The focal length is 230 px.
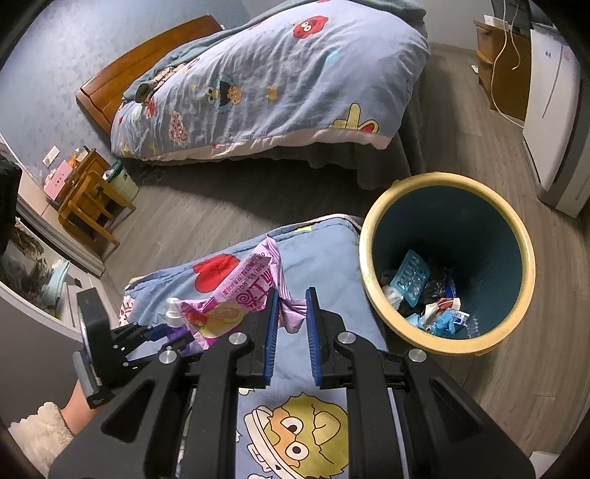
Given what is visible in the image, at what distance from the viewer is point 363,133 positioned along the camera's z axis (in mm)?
272

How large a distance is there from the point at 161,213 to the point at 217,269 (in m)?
0.883

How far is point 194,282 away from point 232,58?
543 mm

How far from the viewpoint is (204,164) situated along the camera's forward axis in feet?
3.610

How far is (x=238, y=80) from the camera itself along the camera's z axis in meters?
0.456

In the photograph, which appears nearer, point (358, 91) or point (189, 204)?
point (358, 91)

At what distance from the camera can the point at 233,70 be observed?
44.5cm

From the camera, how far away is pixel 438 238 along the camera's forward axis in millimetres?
367

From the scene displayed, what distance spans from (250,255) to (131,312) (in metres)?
0.424

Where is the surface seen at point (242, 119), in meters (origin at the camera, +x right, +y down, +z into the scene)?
(-0.128, -0.317, 0.518)

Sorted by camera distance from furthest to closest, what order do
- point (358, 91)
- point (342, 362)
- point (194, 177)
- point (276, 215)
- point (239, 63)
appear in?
point (194, 177), point (276, 215), point (239, 63), point (358, 91), point (342, 362)

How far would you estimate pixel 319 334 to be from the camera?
0.273 ft

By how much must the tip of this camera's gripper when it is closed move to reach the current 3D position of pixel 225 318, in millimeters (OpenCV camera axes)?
(-49, 18, 22)

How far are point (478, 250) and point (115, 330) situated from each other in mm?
600

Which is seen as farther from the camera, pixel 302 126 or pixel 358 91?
pixel 302 126

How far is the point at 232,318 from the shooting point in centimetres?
15.1

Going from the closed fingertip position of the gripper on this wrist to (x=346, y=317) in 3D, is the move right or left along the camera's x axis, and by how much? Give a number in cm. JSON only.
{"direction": "right", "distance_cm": 6.5}

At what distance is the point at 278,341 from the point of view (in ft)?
0.898

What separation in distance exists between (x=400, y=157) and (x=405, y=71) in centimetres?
21.4

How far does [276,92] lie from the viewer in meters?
0.402

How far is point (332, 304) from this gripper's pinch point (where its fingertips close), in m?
0.160

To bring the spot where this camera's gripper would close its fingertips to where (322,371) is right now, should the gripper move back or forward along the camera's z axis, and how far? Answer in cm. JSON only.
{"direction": "back", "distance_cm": 6.3}

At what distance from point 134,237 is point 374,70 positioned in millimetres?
1273

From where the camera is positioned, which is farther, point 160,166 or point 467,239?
point 160,166

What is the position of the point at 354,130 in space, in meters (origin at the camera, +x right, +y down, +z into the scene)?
(0.087, -0.153, 0.279)

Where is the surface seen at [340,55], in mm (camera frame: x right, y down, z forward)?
(72, -278, 248)

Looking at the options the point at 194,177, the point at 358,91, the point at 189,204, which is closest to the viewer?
the point at 358,91
